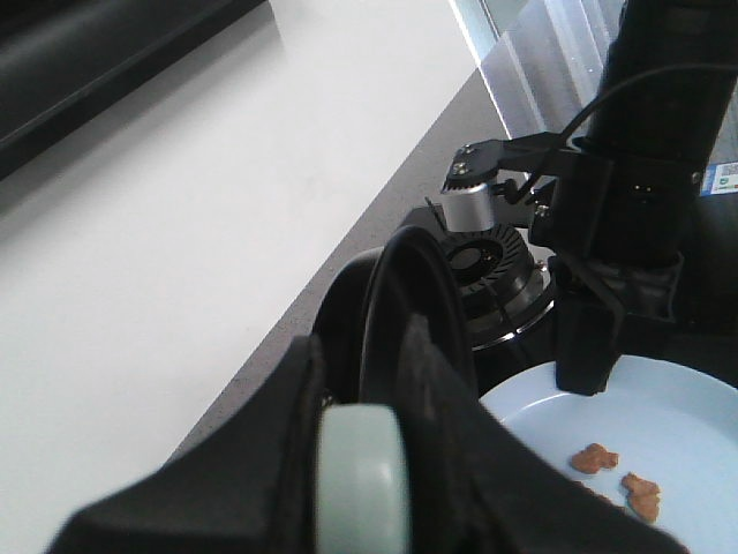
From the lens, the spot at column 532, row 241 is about 303 mm away.
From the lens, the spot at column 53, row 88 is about 483 mm away.
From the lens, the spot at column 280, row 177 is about 710 mm away.
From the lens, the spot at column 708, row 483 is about 289 mm away.
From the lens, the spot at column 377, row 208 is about 838 mm away.
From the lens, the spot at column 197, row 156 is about 623 mm away.
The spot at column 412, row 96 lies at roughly 924 mm from the camera.
